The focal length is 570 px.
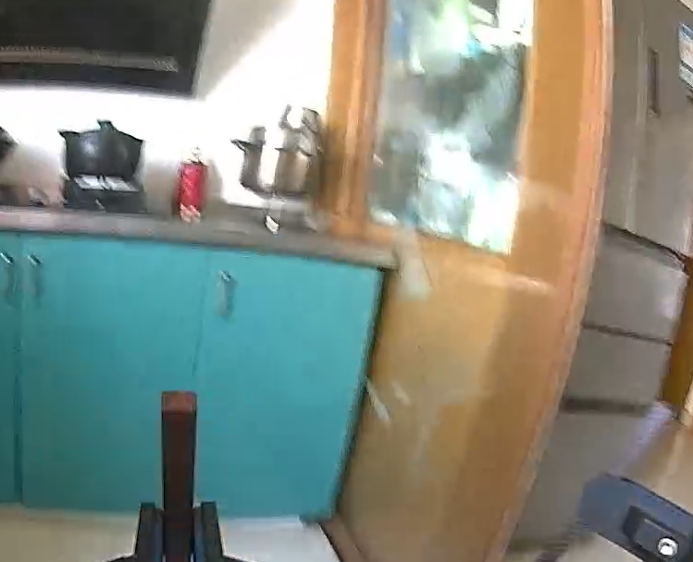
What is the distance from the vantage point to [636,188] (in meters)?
1.488

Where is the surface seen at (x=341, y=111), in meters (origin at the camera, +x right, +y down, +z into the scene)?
(0.009, -0.535, 1.758)

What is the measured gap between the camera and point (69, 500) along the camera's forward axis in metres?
1.194

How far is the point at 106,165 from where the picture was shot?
1305mm

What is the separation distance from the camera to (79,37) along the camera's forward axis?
4.460ft

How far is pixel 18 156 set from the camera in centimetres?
141.4

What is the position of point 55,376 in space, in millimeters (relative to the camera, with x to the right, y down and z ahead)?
(-642, 204, 1129)

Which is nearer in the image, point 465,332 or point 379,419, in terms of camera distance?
point 465,332

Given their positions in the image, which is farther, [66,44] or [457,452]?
[66,44]

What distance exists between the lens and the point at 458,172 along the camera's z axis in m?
1.214

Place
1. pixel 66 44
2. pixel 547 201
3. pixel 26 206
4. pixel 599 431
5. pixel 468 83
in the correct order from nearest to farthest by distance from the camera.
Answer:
pixel 547 201
pixel 26 206
pixel 468 83
pixel 66 44
pixel 599 431

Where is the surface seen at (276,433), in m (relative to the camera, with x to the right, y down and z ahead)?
(-0.171, 0.381, 1.378)

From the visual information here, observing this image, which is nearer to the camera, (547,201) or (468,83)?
(547,201)

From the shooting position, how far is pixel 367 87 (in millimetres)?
1644

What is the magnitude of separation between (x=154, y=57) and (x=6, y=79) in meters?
0.433

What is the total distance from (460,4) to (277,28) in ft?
2.328

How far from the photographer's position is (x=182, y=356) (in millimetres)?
1244

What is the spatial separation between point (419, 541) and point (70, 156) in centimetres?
122.1

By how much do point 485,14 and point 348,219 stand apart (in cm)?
77.4

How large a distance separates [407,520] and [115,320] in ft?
2.597

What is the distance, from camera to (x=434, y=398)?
3.885ft

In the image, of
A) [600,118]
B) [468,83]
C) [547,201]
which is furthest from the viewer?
[468,83]

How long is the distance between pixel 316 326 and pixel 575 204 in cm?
71.1
